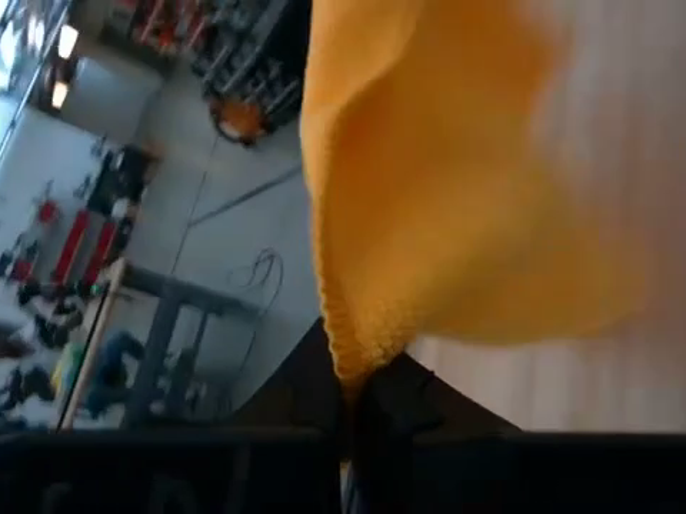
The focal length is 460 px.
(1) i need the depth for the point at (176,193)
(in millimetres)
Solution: 4441 mm
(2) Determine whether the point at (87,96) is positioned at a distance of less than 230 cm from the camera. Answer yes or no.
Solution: No
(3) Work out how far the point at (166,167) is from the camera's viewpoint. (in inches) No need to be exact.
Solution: 173 in
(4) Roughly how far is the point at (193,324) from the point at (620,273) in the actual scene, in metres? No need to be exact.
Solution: 2.81 m
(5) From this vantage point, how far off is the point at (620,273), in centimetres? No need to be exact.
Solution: 31 cm
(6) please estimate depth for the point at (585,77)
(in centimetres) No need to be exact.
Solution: 38 cm
